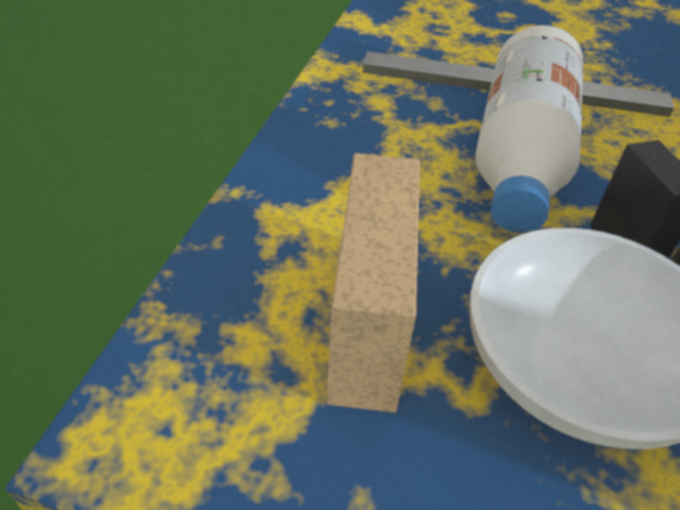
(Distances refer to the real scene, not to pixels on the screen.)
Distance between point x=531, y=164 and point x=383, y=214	0.116 m
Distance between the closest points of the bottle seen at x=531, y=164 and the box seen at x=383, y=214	0.048 m
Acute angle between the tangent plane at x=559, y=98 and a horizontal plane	20 degrees
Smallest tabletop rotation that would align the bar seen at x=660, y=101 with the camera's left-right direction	12 degrees
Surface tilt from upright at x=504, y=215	0 degrees
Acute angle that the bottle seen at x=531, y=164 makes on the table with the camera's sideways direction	74 degrees
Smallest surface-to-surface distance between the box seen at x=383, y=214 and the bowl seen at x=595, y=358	0.029 m
